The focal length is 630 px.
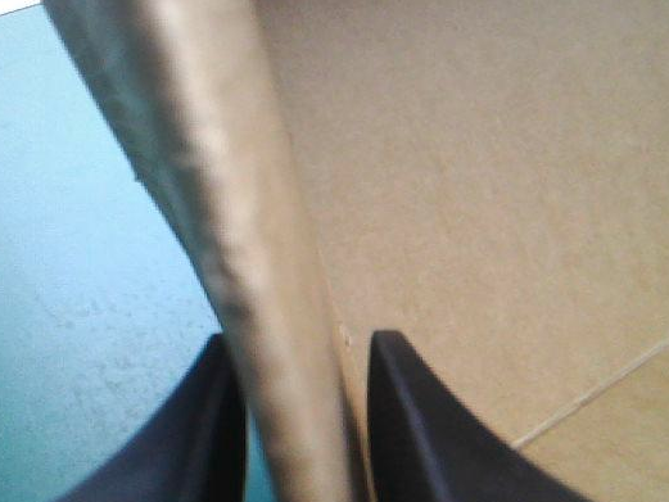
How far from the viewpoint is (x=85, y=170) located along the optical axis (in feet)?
1.551

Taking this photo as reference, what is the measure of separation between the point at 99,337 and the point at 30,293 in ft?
0.186

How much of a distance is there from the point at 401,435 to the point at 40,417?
1.202 feet

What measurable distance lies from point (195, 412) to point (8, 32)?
1.762 feet

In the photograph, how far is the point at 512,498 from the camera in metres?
0.069

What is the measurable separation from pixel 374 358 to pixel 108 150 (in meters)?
0.429

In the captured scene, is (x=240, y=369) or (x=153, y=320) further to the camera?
(x=153, y=320)

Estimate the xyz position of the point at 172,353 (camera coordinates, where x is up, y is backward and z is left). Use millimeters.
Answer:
(-69, -427, 108)

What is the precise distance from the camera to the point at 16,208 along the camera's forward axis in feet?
1.473

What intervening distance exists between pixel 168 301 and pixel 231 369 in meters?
0.356

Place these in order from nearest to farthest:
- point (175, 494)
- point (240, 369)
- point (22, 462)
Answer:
1. point (175, 494)
2. point (240, 369)
3. point (22, 462)

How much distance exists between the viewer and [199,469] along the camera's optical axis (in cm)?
7.5

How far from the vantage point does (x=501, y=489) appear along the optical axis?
0.071 m

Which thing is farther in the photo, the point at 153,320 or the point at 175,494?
the point at 153,320

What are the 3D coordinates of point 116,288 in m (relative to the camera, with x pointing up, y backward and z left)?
(-0.026, -0.439, 0.152)

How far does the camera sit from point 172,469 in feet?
0.244

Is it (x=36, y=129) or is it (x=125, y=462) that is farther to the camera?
(x=36, y=129)

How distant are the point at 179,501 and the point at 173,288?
1.285ft

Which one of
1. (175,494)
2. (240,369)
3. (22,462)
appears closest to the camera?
(175,494)

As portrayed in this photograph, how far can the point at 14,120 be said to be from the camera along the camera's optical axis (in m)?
0.479

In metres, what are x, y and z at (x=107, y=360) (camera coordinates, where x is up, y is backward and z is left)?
(-0.071, -0.416, 0.149)

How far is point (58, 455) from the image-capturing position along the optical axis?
0.387 m

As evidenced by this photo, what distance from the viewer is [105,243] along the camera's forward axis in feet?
1.480
